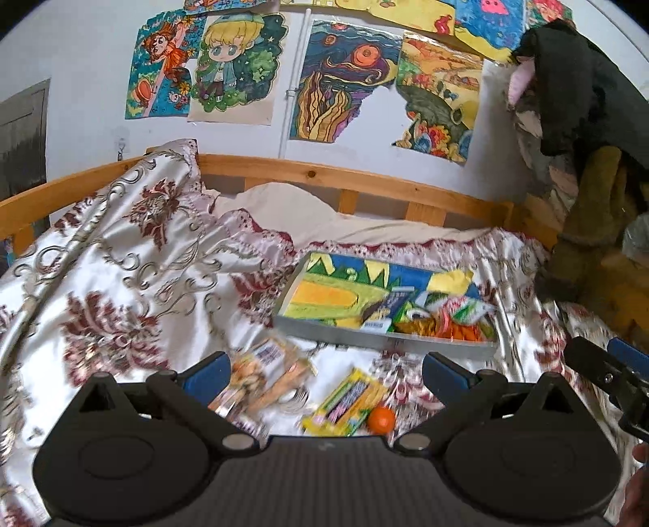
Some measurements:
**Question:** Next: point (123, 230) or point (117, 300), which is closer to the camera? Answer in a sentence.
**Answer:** Point (117, 300) is the nearer one.

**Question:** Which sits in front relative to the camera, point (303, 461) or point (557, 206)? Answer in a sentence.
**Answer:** Point (303, 461) is closer to the camera.

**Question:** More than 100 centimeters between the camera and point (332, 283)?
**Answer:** nope

